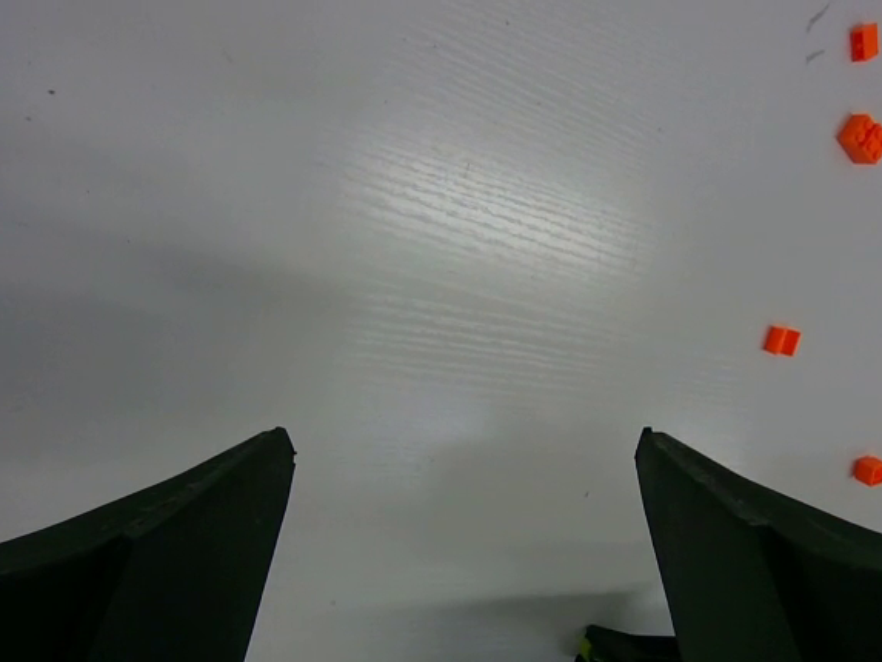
<question>Scrolling through this picture from its lower end, which of the orange lego at pixel 864,139 or the orange brick at pixel 871,470 do you come across first?</question>
<answer>the orange brick</answer>
<question>Which side of the orange brick at pixel 871,470 is its near side to the gripper, left or right, as the camera sees it?</question>
<answer>left</answer>
